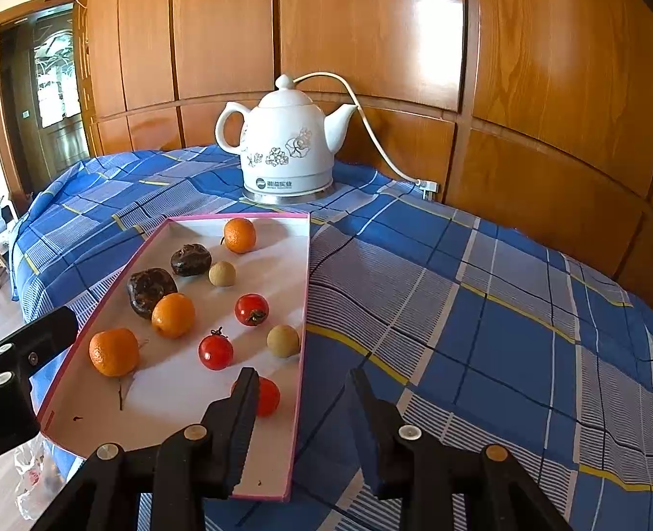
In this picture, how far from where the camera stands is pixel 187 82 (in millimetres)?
659

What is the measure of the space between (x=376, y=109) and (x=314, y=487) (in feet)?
1.82

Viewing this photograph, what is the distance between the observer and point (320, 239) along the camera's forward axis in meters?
0.35

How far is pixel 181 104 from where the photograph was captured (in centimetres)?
71.4

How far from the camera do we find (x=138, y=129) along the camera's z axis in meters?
0.87

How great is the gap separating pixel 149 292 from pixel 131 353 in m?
0.06

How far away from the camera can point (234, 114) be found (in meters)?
0.66

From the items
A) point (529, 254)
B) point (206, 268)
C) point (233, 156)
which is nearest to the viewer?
point (206, 268)

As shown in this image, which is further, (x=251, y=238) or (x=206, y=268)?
(x=251, y=238)

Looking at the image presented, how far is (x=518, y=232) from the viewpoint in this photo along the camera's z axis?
441mm

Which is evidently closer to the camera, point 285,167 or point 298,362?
point 298,362

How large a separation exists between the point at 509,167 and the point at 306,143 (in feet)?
1.10

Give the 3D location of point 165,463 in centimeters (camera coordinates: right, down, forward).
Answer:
(-3.9, 4.8, 5.4)

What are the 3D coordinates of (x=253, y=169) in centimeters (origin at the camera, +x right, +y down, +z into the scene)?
(-10.6, -14.6, 42.3)

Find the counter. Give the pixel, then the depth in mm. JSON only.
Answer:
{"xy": [503, 321], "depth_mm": 269}

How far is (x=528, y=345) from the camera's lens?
243 mm

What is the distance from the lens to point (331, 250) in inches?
13.19

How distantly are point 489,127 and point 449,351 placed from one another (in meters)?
0.39
